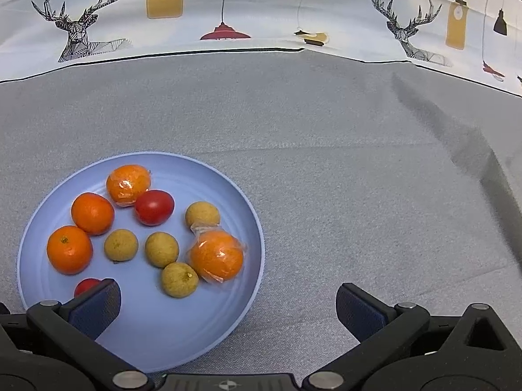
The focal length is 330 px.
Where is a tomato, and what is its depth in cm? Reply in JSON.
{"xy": [154, 207], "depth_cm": 27.1}
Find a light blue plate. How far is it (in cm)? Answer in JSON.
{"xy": [159, 331], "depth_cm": 22.7}
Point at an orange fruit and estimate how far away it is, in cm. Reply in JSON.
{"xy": [70, 251], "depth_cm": 23.5}
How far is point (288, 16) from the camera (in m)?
0.52
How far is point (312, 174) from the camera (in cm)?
33.1
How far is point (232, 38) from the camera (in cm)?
49.3
